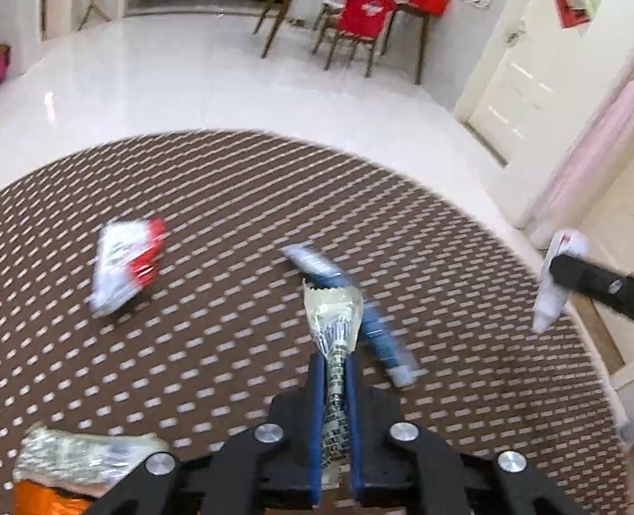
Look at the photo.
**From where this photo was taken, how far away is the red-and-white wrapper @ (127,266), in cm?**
17.6 centimeters

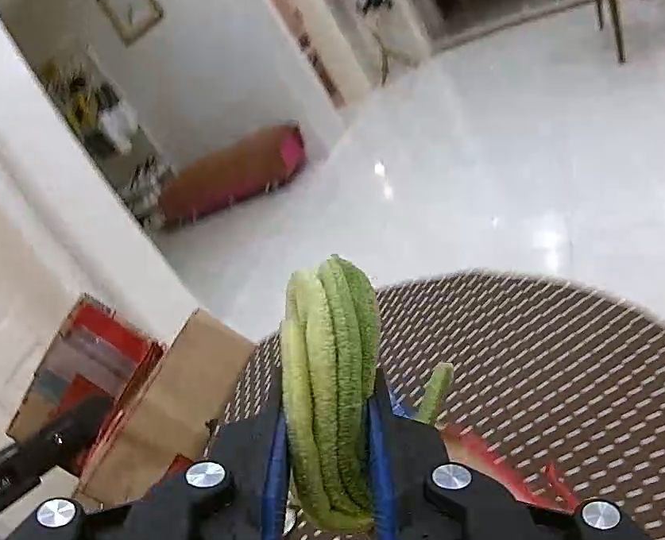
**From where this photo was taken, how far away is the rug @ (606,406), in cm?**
26.0 centimeters

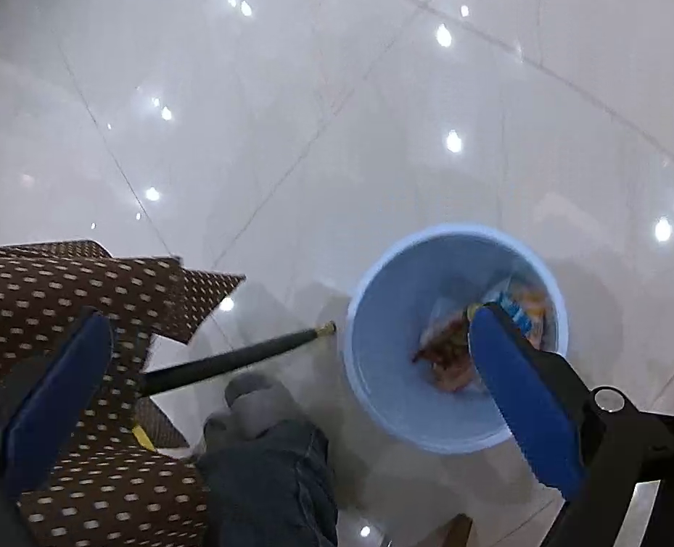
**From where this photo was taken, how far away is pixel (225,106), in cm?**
108.9 centimeters

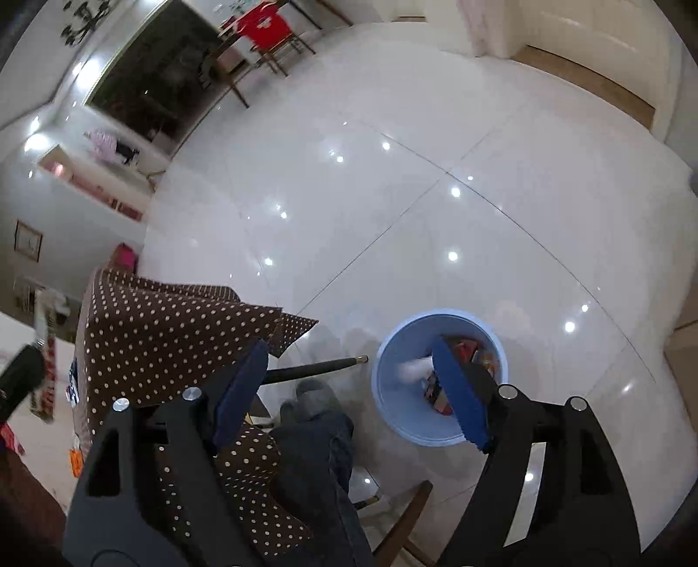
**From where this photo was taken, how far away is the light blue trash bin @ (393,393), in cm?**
53.1 centimeters

